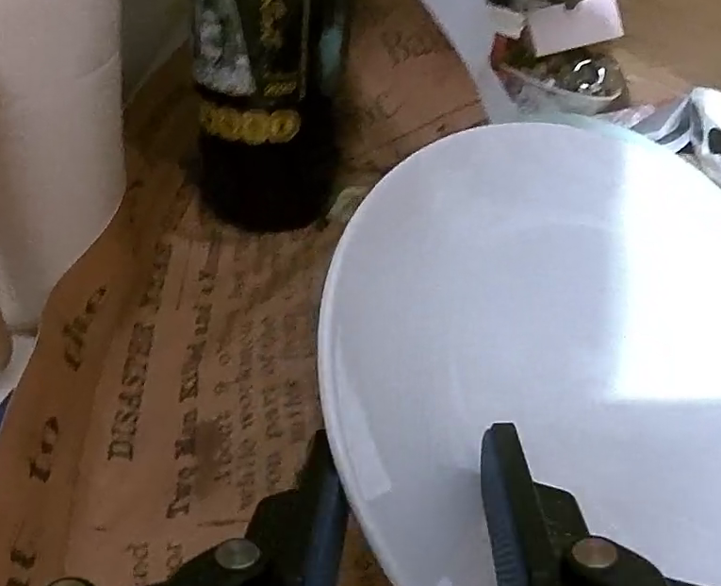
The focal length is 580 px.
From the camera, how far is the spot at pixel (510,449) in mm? about 106 millimeters
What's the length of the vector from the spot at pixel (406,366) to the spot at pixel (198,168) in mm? about 186 millimeters
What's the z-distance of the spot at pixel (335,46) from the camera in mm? about 228 millimeters
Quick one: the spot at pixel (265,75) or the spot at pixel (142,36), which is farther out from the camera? the spot at pixel (142,36)
